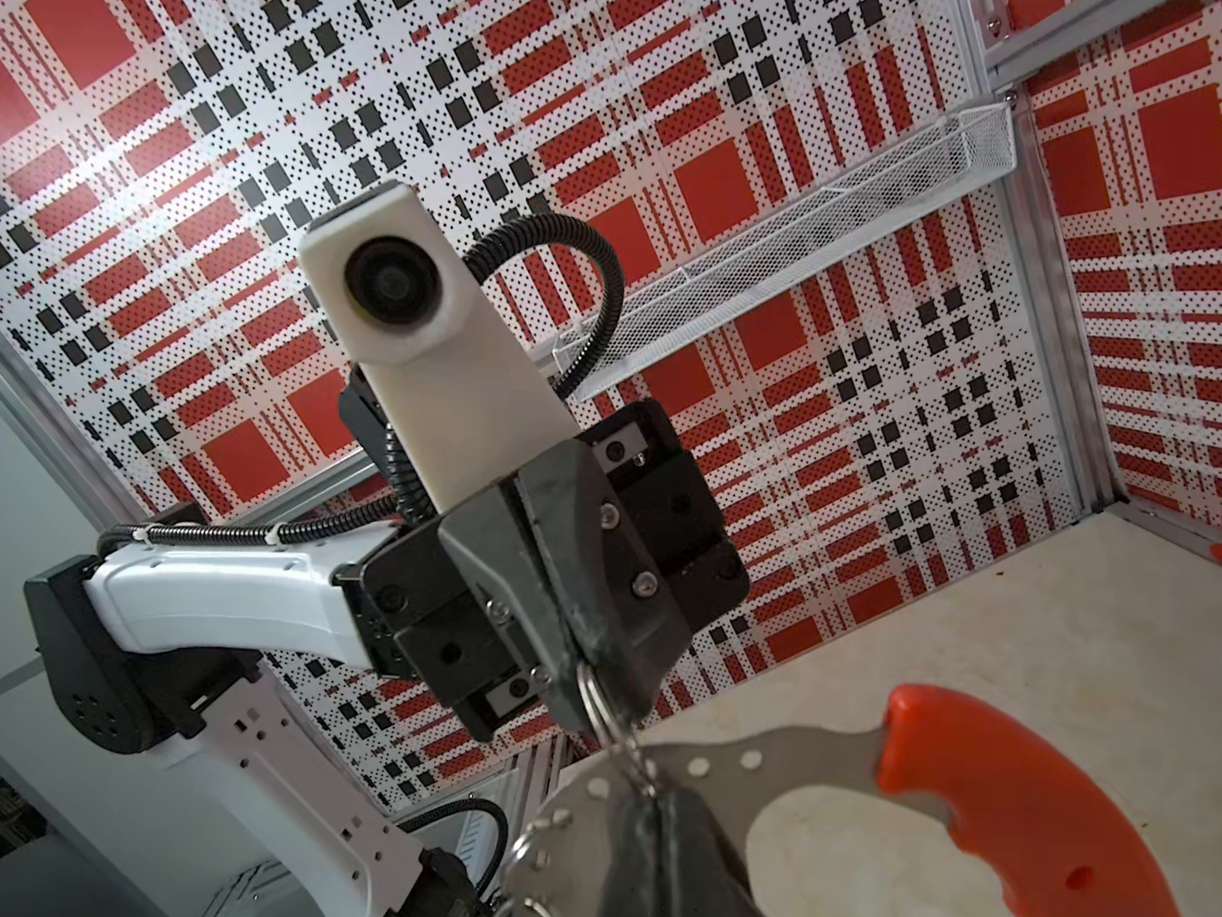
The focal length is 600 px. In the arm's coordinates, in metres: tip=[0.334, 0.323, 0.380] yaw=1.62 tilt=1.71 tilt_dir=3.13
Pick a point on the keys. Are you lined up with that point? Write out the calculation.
Keys: pixel (595, 711)
Going straight down, the gripper lands: below the picture
Error right in the picture: about -0.003 m
Error up in the picture: about 0.014 m
Picture right, in the arm's axes = (cos(yaw), sin(yaw)) = (cos(1.62), sin(1.62)) = (-0.049, 0.999)
Picture up, in the arm's axes = (-sin(yaw), cos(yaw)) = (-0.999, -0.049)
Move = error right * picture right + error up * picture up = -0.003 * (-0.049, 0.999) + 0.014 * (-0.999, -0.049) = (-0.014, -0.004) m
Target = tip + move = (0.334, 0.323) + (-0.014, -0.004) = (0.320, 0.319) m
Distance to move = sqrt((-0.014)^2 + (-0.004)^2) = 0.015 m
Lined up (within 0.02 m)? 0.015 < 0.02, so yes
